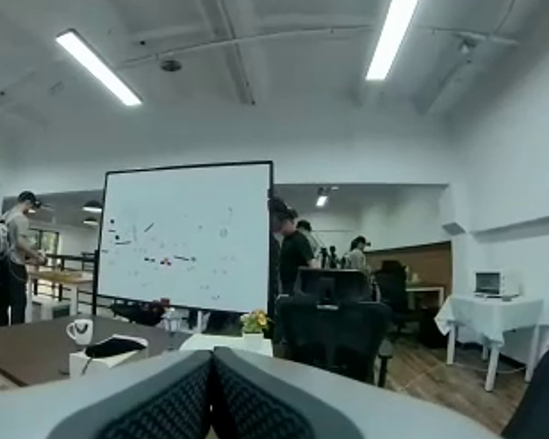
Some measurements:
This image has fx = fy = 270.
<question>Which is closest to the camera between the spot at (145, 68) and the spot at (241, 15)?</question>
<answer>The spot at (241, 15) is the nearer one.</answer>
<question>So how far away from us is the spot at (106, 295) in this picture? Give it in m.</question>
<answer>It's 1.54 m away.</answer>
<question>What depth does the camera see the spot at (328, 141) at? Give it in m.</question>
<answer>Approximately 3.67 m.</answer>
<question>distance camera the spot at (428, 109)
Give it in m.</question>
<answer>3.45 m from the camera.</answer>
